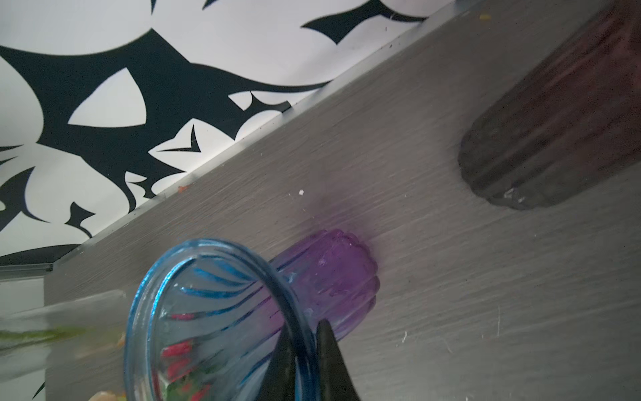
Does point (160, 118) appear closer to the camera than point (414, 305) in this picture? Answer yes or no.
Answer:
no
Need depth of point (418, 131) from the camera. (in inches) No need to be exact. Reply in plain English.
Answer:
Point (418, 131) sits about 11 inches away.
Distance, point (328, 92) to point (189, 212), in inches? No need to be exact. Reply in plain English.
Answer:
Somewhere around 12 inches.
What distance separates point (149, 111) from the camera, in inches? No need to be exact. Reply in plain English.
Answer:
Estimated at 12 inches.
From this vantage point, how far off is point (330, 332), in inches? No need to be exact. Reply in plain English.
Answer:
Approximately 3 inches.
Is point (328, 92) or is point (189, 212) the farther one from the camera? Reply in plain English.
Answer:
Point (189, 212).
